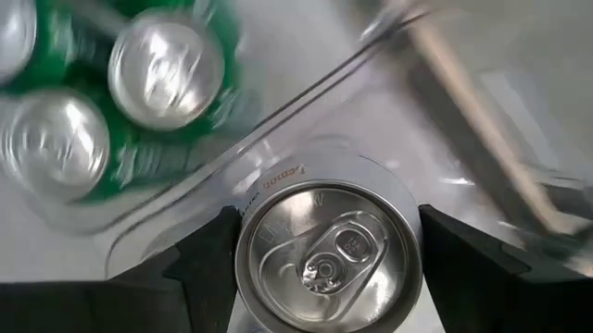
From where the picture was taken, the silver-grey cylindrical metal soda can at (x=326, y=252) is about 0.098 m away.
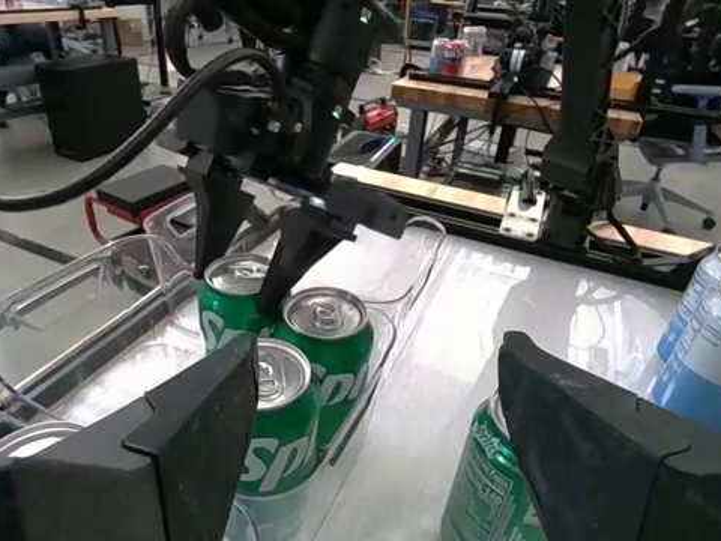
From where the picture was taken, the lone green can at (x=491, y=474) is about 0.249 m away.
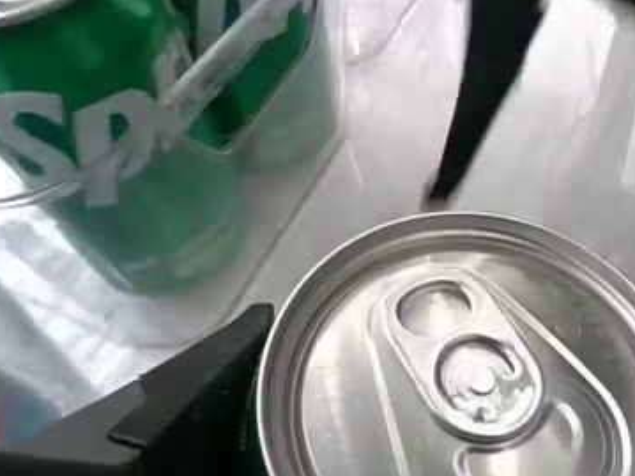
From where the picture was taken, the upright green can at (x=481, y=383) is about 0.075 m away.
